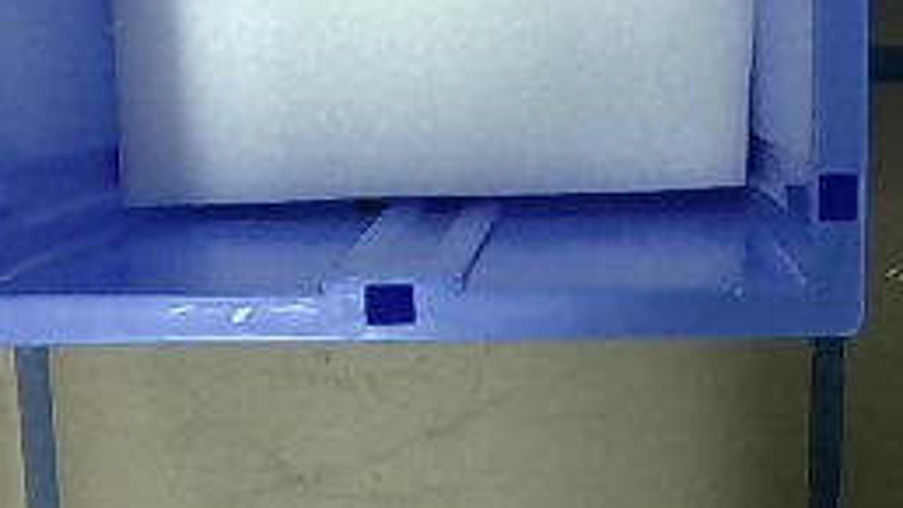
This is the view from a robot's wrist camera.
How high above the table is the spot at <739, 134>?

Around 3.2 centimetres

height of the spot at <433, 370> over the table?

Around 0.0 centimetres

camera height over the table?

Around 47.7 centimetres

